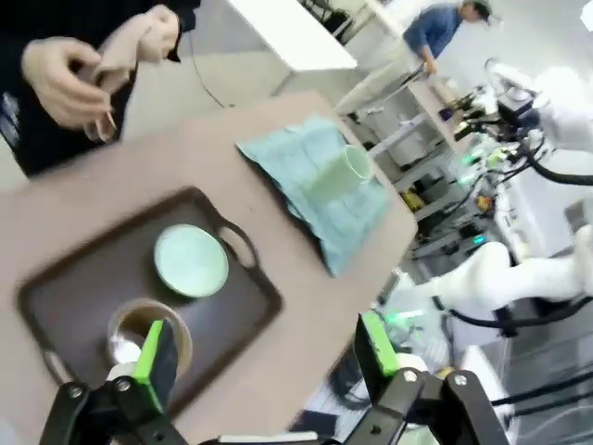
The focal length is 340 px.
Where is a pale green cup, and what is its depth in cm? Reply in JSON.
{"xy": [348, 171], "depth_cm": 69.8}
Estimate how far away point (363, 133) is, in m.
3.144
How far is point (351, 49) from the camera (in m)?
3.585
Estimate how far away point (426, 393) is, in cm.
9.9
